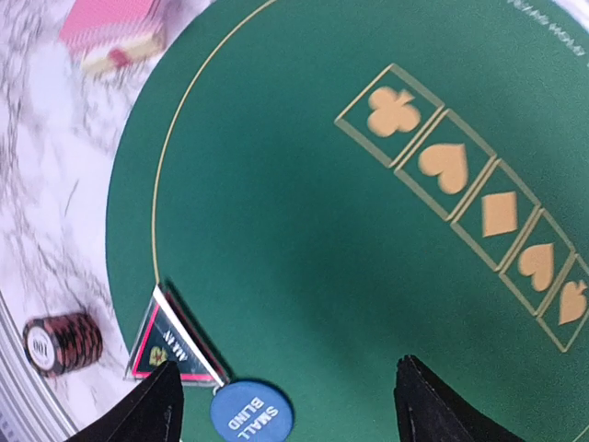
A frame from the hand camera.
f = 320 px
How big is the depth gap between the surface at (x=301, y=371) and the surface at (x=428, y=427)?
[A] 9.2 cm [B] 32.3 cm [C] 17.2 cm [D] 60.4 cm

A

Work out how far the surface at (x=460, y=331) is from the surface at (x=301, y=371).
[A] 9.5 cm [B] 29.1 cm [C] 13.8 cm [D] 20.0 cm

A

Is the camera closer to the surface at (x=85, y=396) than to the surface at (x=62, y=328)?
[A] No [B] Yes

A

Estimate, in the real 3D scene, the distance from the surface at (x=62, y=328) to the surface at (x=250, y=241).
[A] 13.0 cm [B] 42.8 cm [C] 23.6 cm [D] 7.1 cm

A

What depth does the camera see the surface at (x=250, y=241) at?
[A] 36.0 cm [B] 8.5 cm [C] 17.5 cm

C

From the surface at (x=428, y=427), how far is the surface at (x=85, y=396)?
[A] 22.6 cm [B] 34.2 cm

A

